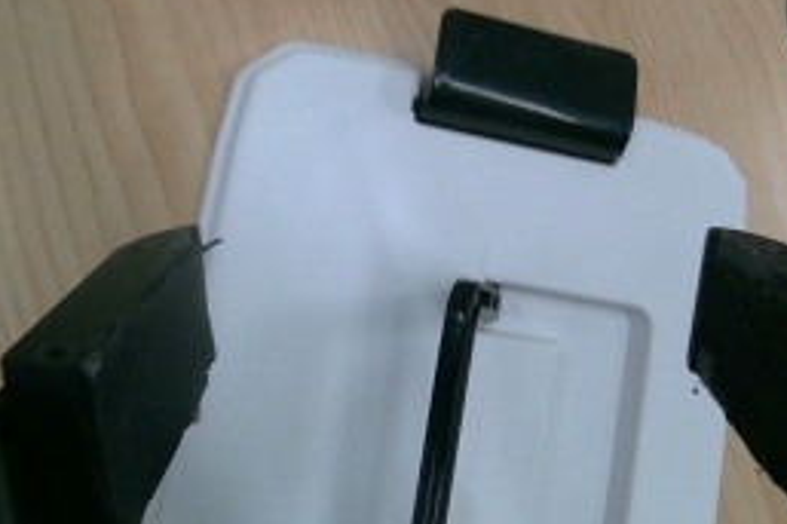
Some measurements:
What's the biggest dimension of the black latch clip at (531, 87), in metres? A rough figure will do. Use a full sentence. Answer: Along its longest axis, the black latch clip at (531, 87) measures 0.06 metres.
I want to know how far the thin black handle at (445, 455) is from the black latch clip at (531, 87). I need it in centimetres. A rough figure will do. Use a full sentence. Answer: A straight line from the thin black handle at (445, 455) to the black latch clip at (531, 87) would be 11 centimetres long.
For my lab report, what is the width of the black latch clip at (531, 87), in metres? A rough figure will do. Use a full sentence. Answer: The black latch clip at (531, 87) is roughly 0.04 metres across.
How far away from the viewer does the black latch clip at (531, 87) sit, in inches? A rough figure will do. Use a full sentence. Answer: The black latch clip at (531, 87) sits 8 inches from the camera.
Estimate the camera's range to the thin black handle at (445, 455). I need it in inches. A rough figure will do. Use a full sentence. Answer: From the viewpoint of this photo, the thin black handle at (445, 455) is 7 inches away.
